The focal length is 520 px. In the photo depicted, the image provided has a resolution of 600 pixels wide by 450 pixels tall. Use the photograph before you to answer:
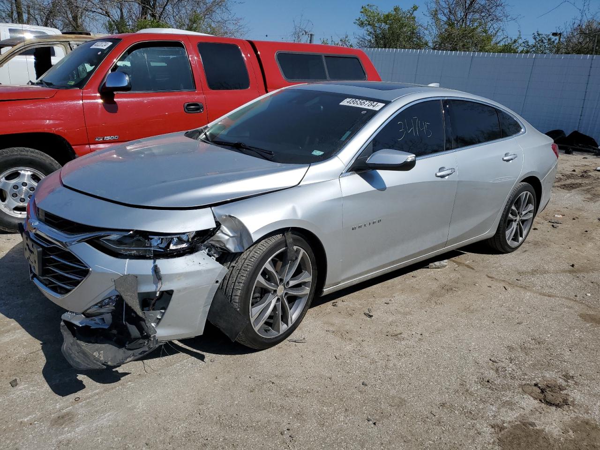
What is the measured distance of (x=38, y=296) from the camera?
3.90 m

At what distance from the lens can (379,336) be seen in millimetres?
3738

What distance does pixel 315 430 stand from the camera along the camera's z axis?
9.02 ft

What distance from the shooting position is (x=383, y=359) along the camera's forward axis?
346 centimetres

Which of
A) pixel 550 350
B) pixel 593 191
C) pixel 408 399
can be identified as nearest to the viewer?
pixel 408 399

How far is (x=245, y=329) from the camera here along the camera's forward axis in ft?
10.5

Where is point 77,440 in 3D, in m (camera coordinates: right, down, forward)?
(-1.09, 1.05, 2.56)

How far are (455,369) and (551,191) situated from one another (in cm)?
335

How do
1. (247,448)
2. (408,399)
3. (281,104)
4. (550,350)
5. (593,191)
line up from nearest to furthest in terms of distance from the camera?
1. (247,448)
2. (408,399)
3. (550,350)
4. (281,104)
5. (593,191)

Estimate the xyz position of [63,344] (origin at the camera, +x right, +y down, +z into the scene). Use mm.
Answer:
(-1277, 645, 2814)

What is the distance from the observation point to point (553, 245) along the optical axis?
19.7 ft

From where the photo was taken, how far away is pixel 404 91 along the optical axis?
433 centimetres

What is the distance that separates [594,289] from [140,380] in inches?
161

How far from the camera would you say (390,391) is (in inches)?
123

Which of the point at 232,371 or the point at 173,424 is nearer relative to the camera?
the point at 173,424

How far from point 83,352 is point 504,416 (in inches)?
93.0

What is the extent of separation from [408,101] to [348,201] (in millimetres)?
1142

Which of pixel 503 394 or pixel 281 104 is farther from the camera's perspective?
pixel 281 104

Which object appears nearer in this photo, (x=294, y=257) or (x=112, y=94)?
(x=294, y=257)

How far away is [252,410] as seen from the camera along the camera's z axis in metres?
2.86

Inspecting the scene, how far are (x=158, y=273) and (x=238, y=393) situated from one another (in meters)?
0.84

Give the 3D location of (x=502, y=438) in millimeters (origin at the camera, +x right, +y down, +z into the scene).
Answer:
(1087, 1150, 2809)

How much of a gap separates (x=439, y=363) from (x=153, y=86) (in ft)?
13.8
